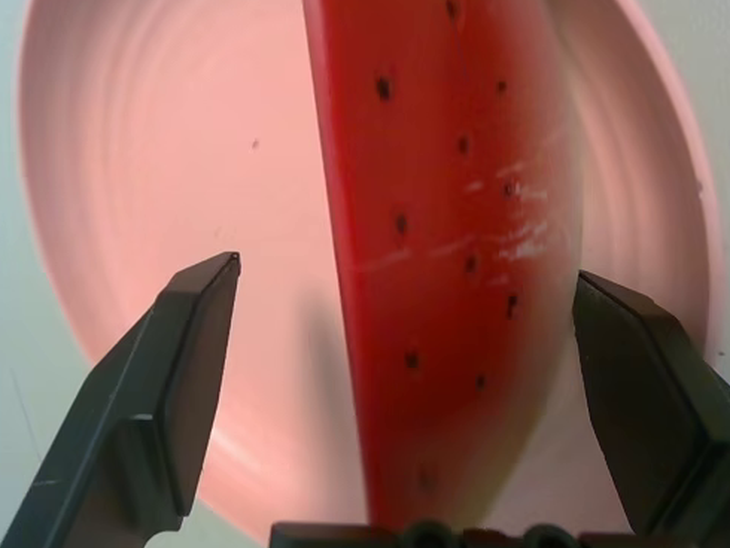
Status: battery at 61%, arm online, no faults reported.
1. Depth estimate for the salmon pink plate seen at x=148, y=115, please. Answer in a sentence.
The estimated depth of the salmon pink plate seen at x=148, y=115 from the camera is 17.8 cm.
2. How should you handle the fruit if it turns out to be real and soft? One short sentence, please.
Grip it gently from its sides so it isn't crushed.
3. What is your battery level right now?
61%
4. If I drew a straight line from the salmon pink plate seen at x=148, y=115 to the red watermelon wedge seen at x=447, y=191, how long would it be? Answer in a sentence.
A string stretched from the salmon pink plate seen at x=148, y=115 to the red watermelon wedge seen at x=447, y=191 would measure 12.7 cm.
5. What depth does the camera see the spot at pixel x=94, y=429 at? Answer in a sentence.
The estimated depth of the spot at pixel x=94, y=429 from the camera is 7.5 cm.
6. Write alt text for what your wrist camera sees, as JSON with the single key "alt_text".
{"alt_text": "A red watermelon wedge with dark seeds over a pink plate, between the dark jaws of a gripper."}
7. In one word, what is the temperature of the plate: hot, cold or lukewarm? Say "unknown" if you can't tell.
Unknown
